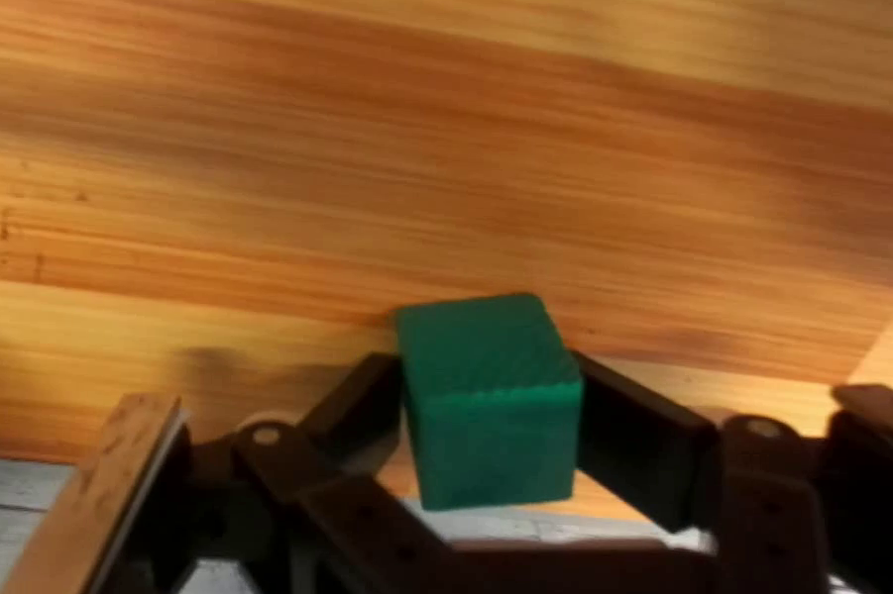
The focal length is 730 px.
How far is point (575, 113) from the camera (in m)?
0.131
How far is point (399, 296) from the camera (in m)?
0.152
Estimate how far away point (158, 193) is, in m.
0.138
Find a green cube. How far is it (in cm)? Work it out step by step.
Position in the image: (491, 364)
Edges: (482, 299), (508, 503)
Span in pixels = √((508 - 482)² + (503 - 299)²) = 206 px
Actual span ≈ 4.2 cm
Depth = focal length × actual span / span in pixels = 730 × 4.2 / 206 = 14.9 cm
